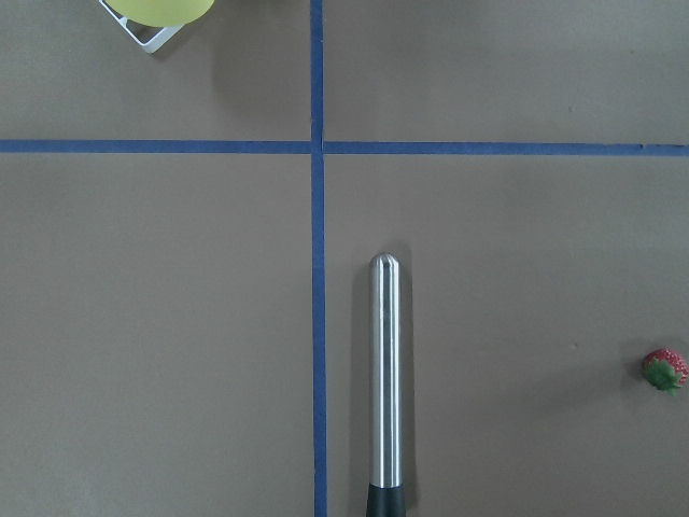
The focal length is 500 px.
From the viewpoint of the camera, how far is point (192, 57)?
0.387m

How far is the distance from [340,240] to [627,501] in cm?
31.4

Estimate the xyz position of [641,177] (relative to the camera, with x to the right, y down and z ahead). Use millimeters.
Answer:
(242, -69, 409)

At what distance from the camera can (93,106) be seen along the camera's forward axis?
0.382 meters

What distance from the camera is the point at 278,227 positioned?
0.390 m

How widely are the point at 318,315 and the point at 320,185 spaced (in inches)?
3.98

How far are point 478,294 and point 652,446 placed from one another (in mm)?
191

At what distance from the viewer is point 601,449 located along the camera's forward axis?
0.404 m

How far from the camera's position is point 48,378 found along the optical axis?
14.86 inches

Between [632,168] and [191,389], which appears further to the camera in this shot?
[632,168]

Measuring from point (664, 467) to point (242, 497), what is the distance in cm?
34.1

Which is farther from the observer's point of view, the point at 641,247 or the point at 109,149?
the point at 641,247

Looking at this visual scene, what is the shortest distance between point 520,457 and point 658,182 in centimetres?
25.0

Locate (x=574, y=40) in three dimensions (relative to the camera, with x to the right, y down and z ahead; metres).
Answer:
(0.187, -0.180, 0.407)

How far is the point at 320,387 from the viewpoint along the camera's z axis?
0.390 meters

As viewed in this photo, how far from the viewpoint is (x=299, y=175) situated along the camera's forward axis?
1.285 feet

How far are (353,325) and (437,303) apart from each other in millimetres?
69

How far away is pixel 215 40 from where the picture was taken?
38.9 cm

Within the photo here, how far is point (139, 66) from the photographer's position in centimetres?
38.5

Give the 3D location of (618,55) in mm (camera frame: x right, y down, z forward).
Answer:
(224, -169, 409)
